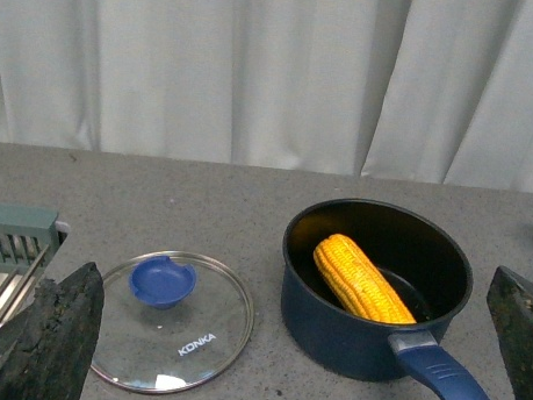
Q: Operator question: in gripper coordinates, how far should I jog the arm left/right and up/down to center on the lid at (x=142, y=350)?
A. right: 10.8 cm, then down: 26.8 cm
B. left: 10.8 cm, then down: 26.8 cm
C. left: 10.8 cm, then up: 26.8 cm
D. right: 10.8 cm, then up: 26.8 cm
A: B. left: 10.8 cm, then down: 26.8 cm
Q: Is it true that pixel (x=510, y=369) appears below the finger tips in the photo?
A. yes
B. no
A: A. yes
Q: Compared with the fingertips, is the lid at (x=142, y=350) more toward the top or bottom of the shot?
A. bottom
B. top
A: A. bottom
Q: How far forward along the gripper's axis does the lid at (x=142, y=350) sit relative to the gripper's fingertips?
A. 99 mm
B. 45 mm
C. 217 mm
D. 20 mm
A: C. 217 mm
